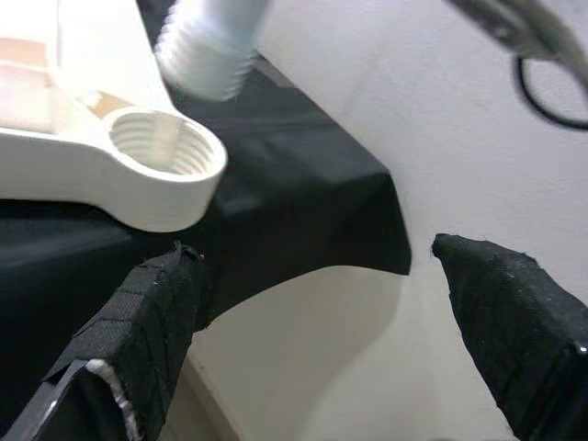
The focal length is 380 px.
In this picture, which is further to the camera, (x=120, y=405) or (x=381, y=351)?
(x=381, y=351)

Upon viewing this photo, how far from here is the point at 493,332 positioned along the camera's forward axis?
0.079m

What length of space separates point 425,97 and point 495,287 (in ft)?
0.885

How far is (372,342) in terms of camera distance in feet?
1.366

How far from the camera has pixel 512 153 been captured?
278 millimetres

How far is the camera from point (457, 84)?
291 mm

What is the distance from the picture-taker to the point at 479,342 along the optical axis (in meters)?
0.084

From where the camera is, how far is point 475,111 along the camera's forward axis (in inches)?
11.30

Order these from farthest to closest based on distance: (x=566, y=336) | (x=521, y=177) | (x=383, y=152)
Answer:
(x=383, y=152) → (x=521, y=177) → (x=566, y=336)

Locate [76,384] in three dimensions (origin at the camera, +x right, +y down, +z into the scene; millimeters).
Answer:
(-34, 25, 57)

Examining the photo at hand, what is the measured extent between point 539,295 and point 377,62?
31.2 centimetres

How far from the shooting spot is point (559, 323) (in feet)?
0.213

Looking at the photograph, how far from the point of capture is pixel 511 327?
74mm

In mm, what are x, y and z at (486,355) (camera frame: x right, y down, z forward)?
(41, 29, 81)

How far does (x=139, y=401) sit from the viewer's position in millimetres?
68

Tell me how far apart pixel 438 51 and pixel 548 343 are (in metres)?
0.285

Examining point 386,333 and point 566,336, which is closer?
point 566,336

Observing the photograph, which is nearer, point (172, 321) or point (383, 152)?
point (172, 321)

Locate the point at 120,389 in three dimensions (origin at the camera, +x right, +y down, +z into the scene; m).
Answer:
(-0.030, 0.028, 0.063)

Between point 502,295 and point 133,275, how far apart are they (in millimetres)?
79

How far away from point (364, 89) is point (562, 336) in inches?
12.81

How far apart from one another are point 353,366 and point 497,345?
0.397 metres

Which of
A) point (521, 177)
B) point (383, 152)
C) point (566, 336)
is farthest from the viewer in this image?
point (383, 152)
